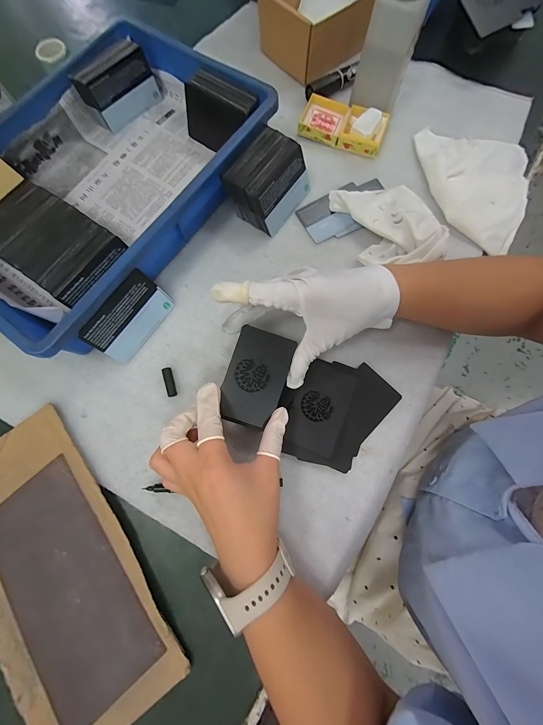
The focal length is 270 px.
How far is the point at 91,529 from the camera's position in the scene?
25.5 cm

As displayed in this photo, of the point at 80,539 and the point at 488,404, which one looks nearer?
the point at 80,539

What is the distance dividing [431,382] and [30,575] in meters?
0.428

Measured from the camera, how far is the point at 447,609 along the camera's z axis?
0.644ft

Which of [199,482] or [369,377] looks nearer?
[199,482]

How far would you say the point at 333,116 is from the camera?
1.179 feet

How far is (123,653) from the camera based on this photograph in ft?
0.756

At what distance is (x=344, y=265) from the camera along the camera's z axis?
319mm

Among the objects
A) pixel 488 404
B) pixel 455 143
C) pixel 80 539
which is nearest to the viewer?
pixel 80 539

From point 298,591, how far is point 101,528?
189 millimetres

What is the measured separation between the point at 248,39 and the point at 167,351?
47.8 centimetres

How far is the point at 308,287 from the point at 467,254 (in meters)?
0.238

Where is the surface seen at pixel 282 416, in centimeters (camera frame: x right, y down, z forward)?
(1.0, 4.9, 24.4)

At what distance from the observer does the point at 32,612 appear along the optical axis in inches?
9.39

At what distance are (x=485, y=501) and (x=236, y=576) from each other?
0.687 ft

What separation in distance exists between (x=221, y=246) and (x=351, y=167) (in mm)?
199

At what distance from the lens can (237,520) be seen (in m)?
0.195

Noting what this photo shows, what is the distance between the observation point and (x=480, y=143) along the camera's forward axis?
34.6 centimetres

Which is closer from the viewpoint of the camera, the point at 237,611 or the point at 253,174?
the point at 237,611

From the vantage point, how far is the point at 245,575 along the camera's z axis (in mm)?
190

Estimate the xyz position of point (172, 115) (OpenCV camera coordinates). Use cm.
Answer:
(-13.4, -33.4, 36.6)

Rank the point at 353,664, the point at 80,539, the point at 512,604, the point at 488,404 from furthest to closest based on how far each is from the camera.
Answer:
1. the point at 488,404
2. the point at 80,539
3. the point at 353,664
4. the point at 512,604

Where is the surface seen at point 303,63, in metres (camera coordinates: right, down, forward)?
(0.042, -0.395, 0.358)
